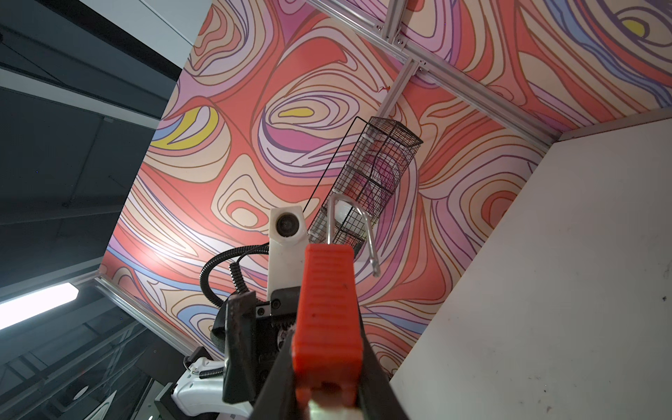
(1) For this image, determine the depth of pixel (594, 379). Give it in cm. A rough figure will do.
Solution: 27
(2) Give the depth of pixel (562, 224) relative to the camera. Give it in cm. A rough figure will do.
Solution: 41
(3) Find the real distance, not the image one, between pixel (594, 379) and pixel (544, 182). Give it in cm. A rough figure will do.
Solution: 37
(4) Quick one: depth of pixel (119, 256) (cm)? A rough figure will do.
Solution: 77
